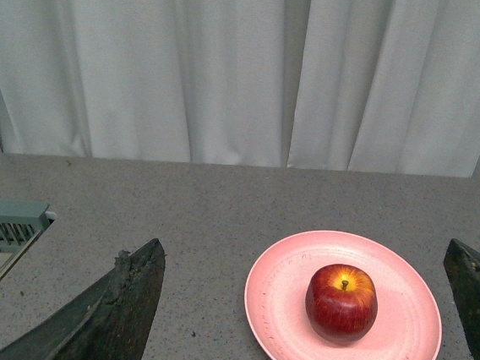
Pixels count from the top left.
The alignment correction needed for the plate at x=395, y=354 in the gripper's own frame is 12.7 cm right and 27.4 cm down.
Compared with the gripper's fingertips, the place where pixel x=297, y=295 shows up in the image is lower.
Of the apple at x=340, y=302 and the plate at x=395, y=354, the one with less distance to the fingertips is the apple.
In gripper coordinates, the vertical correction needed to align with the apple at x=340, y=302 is 20.1 cm down.
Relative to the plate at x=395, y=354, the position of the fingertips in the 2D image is higher.
